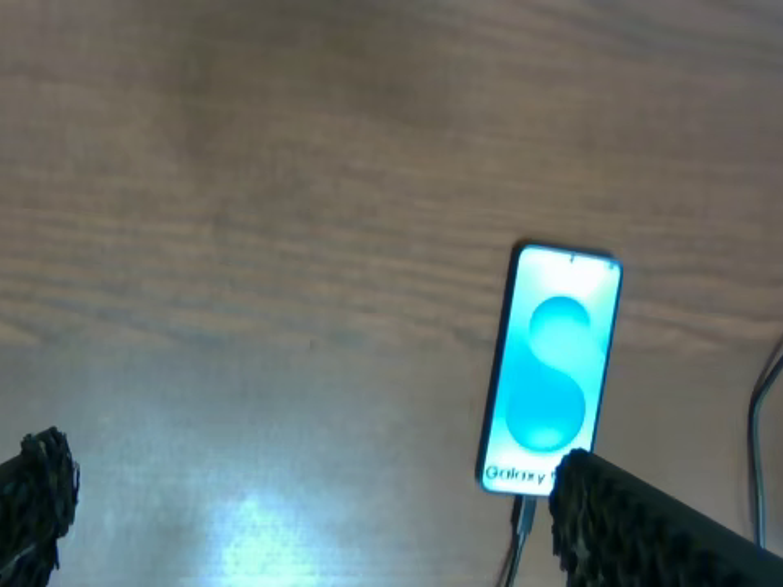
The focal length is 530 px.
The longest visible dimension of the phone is 0.158 m.
